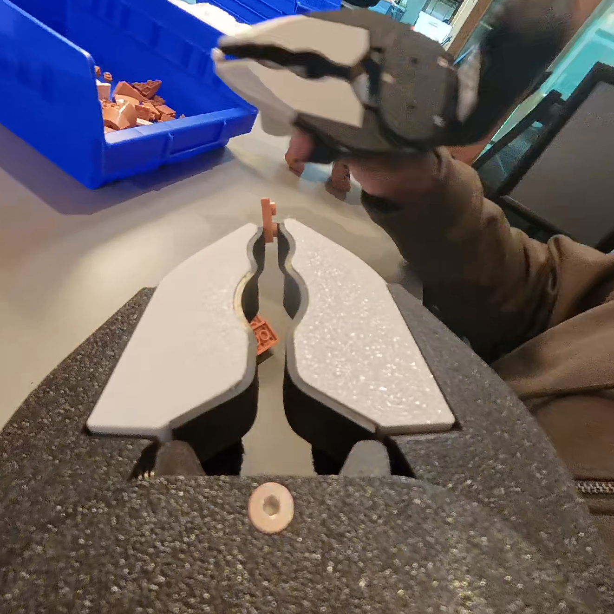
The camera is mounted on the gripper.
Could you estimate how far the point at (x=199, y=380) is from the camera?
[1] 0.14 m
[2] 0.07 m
2

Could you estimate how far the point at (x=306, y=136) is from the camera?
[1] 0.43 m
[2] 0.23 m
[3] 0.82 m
2

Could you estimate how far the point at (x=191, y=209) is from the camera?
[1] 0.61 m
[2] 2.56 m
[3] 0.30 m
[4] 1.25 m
3

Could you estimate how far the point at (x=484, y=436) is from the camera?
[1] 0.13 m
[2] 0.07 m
2

